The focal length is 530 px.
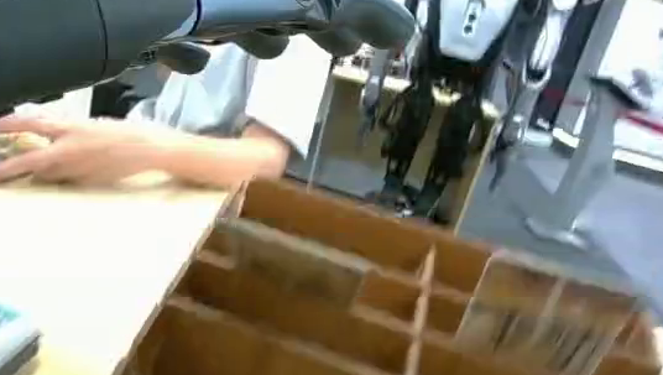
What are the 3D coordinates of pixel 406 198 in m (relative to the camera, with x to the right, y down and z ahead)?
(0.301, 0.045, 2.227)

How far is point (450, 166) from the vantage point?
208.3 centimetres

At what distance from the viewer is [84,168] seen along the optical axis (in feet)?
1.64

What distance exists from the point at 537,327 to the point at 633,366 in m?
0.05

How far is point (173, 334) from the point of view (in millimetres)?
206

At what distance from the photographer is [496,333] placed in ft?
0.72

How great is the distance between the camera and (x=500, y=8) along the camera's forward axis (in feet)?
5.80

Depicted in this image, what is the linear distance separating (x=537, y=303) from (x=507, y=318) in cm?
1.3

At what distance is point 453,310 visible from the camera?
0.23 m

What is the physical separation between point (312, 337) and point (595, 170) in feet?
10.07

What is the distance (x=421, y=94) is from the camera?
6.641 feet

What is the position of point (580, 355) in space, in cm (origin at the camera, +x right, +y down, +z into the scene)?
(9.6, 6.5, 21.6)

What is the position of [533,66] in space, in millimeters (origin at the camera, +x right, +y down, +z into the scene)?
(686, -416, 1886)

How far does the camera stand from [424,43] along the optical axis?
1.95 metres

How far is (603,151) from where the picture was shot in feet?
9.58

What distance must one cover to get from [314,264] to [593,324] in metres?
0.11
